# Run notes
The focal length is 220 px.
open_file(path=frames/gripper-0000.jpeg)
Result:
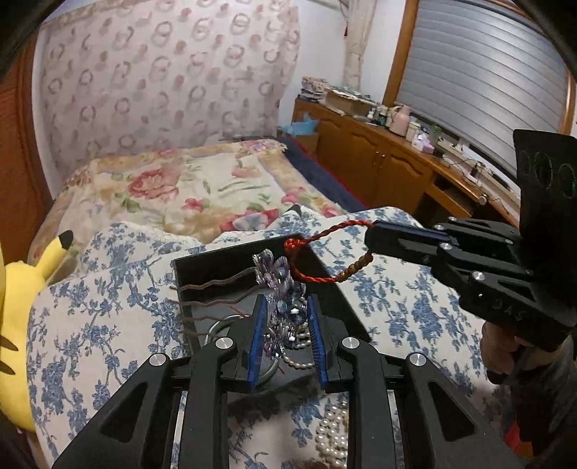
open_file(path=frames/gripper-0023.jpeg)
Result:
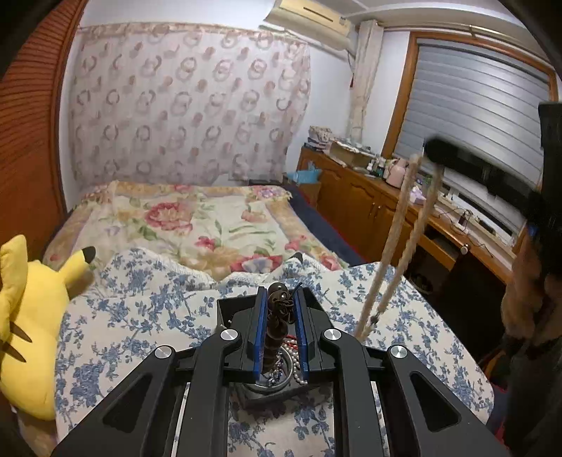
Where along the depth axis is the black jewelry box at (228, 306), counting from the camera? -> 25 cm
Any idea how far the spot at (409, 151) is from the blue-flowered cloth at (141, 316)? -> 213 cm
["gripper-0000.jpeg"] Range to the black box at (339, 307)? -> 19 cm
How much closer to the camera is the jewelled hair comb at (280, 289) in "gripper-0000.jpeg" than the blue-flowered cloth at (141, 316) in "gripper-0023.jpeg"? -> 12 cm
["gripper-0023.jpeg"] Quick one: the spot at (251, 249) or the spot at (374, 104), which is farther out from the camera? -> the spot at (374, 104)
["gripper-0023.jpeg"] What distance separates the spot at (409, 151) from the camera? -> 160 cm
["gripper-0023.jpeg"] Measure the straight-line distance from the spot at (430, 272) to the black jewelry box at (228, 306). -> 159 cm
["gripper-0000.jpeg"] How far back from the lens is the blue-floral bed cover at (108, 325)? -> 17 cm
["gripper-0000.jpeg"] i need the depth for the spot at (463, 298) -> 8 cm
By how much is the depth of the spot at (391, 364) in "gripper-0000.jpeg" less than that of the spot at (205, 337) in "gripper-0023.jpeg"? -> 18 cm
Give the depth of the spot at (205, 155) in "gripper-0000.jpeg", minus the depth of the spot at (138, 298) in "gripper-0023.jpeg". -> 82 cm
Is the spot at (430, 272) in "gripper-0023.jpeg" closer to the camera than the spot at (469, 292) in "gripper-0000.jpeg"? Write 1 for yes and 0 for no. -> 0
